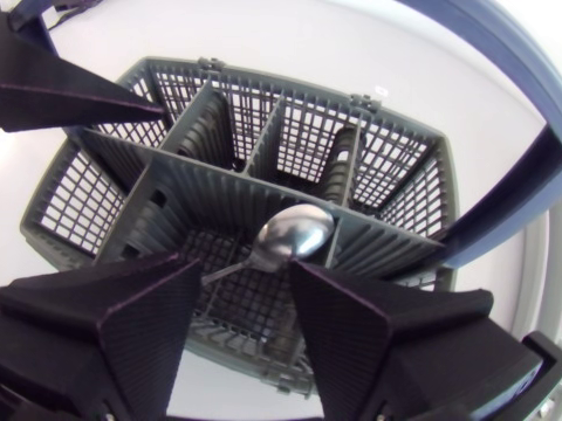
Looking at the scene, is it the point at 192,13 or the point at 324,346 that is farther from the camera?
the point at 192,13

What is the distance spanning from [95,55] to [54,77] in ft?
1.504

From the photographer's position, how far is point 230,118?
191 millimetres

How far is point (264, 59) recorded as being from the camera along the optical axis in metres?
0.332

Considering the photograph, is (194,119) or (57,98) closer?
(57,98)

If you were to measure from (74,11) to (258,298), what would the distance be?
3.088 ft

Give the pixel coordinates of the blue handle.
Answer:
(506, 194)

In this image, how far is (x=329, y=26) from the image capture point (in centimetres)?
39.3

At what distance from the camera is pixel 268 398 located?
17.4cm

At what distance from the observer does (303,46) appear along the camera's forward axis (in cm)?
35.4

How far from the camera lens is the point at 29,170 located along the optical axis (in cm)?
23.5

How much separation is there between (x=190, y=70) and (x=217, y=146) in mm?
61

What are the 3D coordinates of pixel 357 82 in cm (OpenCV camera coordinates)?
(10.9, -17.3, 32.5)

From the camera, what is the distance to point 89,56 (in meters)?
0.337

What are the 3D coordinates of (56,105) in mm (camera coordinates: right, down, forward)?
(-75, -35, 61)

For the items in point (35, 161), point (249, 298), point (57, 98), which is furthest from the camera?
point (35, 161)

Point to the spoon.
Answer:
(295, 235)

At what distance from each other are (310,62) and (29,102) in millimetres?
357

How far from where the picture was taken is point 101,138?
135 mm
